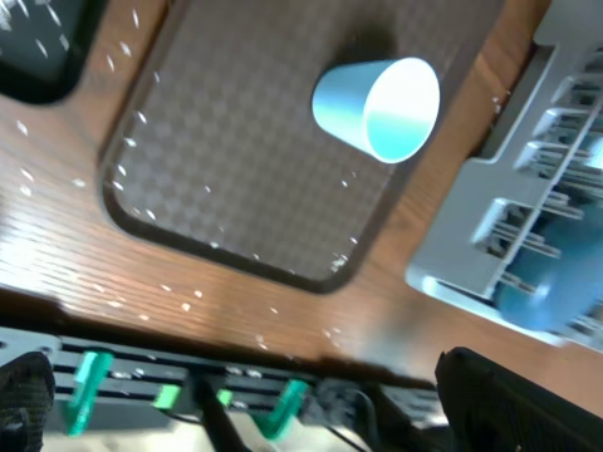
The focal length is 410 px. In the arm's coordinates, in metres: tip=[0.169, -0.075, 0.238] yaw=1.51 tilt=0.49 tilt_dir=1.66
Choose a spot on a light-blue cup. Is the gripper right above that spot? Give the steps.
Light-blue cup: at (353, 108)
Where the gripper would land: (87, 158)
Offset right in the picture ≈ 0.183 m
Offset up in the picture ≈ 0.036 m
Picture right, in the arm's axes = (cos(yaw), sin(yaw)) = (cos(1.51), sin(1.51)) = (0.061, 0.998)
Picture up, in the arm's axes = (-sin(yaw), cos(yaw)) = (-0.998, 0.061)
Move = offset right * picture right + offset up * picture up = 0.183 * (0.061, 0.998) + 0.036 * (-0.998, 0.061) = (-0.025, 0.185) m
Goal = tip + move = (0.169, -0.075) + (-0.025, 0.185) = (0.144, 0.110) m
Length of the move = sqrt((-0.025)^2 + 0.185^2) = 0.187 m
Lined up (within 0.02 m)? 0.187 >= 0.02, so no
